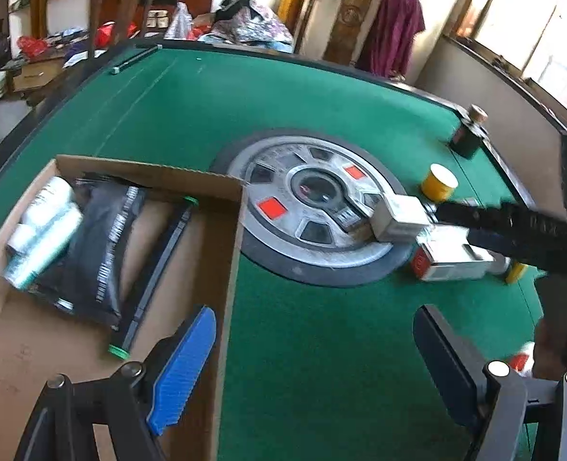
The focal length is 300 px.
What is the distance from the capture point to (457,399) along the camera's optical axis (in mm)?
64

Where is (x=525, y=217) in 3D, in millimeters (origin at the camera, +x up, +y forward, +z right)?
(8, 138, 150)

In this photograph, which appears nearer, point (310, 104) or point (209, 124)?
point (209, 124)

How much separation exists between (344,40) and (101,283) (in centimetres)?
127.1

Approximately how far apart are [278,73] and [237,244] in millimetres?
428

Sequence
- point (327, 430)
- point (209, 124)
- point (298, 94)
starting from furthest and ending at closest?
1. point (298, 94)
2. point (209, 124)
3. point (327, 430)

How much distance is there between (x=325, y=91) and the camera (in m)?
0.48

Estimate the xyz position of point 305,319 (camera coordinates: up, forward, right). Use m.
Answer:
(-0.068, 0.217, 0.016)

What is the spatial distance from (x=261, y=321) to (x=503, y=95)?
1606 mm

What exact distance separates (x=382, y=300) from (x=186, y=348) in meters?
0.19

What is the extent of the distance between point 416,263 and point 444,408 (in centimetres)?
13.9

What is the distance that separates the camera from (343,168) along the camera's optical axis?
34.1 cm

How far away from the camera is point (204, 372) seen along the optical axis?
0.563 ft

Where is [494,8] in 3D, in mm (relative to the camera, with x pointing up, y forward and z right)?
(1464, 1123, 1315)

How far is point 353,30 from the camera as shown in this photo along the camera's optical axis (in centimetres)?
100.9

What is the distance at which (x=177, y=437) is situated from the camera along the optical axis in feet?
0.46

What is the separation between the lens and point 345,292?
9.36 inches

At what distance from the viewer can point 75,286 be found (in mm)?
156

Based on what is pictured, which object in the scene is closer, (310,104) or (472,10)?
(310,104)

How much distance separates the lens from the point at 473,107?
16.01 inches

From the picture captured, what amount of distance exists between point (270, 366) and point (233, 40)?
1837 millimetres

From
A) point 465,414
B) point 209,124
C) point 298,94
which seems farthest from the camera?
point 298,94

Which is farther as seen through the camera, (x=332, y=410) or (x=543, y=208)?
(x=543, y=208)
